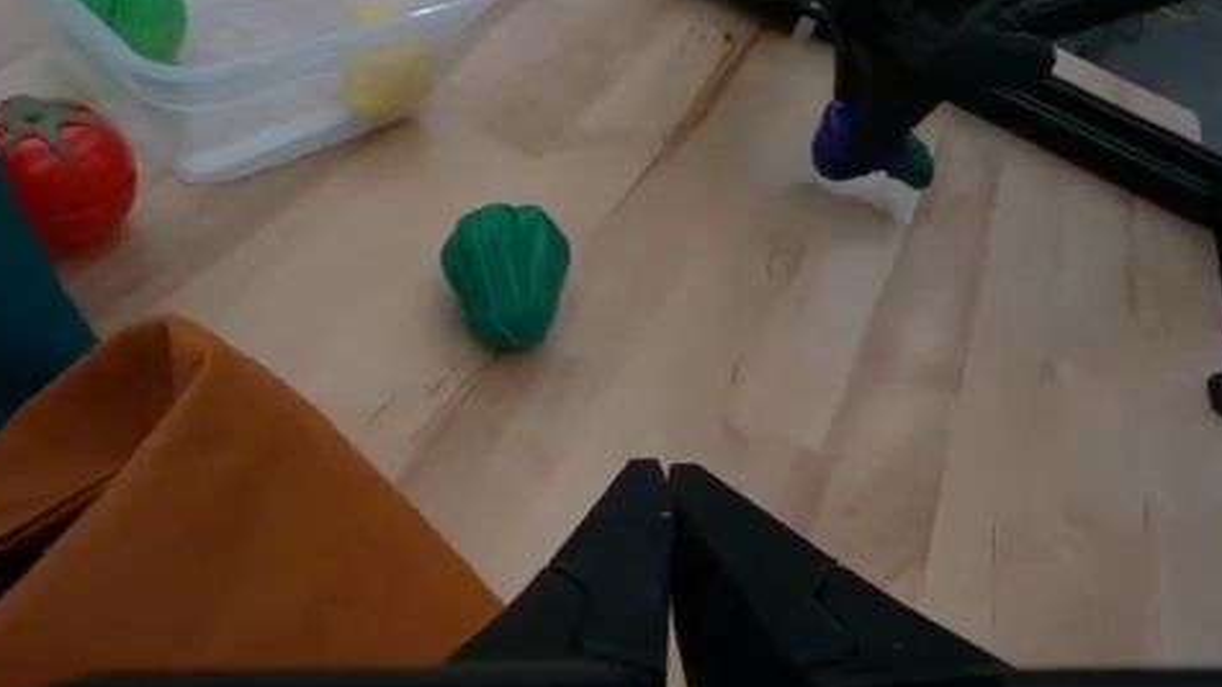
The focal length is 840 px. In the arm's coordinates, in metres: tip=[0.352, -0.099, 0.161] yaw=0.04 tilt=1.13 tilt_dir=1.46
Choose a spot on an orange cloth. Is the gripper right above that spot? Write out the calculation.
Orange cloth: pixel (168, 533)
Going straight down, the gripper lands: below the image
Error right in the image ≈ -0.075 m
Error up in the image ≈ 0.031 m
Image right, in the arm's axes = (cos(yaw), sin(yaw)) = (cos(0.04), sin(0.04)) = (0.999, 0.040)
Image up, in the arm's axes = (-sin(yaw), cos(yaw)) = (-0.040, 0.999)
Move = error right × image right + error up × image up = -0.075 × (0.999, 0.040) + 0.031 × (-0.040, 0.999) = (-0.076, 0.028) m
Target = tip + move = (0.352, -0.099) + (-0.076, 0.028) = (0.276, -0.071) m
Distance to move = √((-0.076)² + 0.028²) = 0.081 m
Lined up (within 0.02 m)? 0.081 ≥ 0.02, so no
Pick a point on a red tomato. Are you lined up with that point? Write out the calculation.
Red tomato: pixel (60, 150)
Going straight down, the gripper lands: below the image
Error right in the image ≈ -0.161 m
Error up in the image ≈ 0.182 m
Image right, in the arm's axes = (cos(yaw), sin(yaw)) = (cos(0.04), sin(0.04)) = (0.999, 0.040)
Image up, in the arm's axes = (-sin(yaw), cos(yaw)) = (-0.040, 0.999)
Move = error right × image right + error up × image up = -0.161 × (0.999, 0.040) + 0.182 × (-0.040, 0.999) = (-0.168, 0.175) m
Target = tip + move = (0.352, -0.099) + (-0.168, 0.175) = (0.184, 0.076) m
Distance to move = √((-0.168)² + 0.175²) = 0.243 m
Lined up (within 0.02 m)? 0.243 ≥ 0.02, so no
